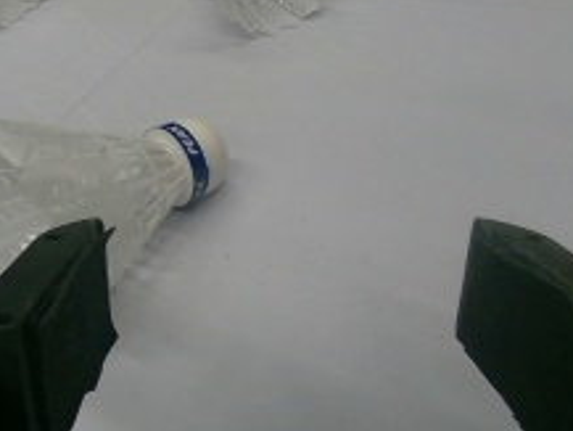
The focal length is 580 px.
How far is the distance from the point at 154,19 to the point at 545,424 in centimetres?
26.1

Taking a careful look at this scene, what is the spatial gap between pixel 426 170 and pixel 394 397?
83 mm

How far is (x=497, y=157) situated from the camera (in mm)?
196

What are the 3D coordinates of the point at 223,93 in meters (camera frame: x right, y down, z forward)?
(-0.026, -0.049, 0.234)

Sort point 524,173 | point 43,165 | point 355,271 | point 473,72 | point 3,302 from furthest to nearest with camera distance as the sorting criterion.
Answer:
point 473,72
point 524,173
point 355,271
point 43,165
point 3,302

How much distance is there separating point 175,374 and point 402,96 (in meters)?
0.137

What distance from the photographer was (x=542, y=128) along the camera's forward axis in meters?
0.205

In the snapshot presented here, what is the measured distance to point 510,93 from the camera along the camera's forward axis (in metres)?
0.220

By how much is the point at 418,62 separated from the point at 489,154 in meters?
0.061

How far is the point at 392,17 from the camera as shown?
0.267m

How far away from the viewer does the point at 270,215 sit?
0.182 m

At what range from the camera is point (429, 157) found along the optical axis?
0.198 metres

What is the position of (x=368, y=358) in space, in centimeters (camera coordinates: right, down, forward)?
(2.0, 3.6, 14.5)

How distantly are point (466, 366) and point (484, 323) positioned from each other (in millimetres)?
53

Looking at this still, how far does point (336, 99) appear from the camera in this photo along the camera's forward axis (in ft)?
0.738

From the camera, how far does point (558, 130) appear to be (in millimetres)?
203

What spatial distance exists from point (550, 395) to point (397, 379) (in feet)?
0.212

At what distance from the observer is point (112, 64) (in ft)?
0.841

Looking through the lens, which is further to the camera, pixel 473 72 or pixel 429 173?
pixel 473 72

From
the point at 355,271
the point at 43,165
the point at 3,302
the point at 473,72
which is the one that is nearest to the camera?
the point at 3,302

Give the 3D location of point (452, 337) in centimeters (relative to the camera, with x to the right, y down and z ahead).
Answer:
(4.2, 3.1, 14.8)

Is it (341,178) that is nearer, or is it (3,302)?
(3,302)

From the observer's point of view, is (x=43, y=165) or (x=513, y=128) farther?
(x=513, y=128)
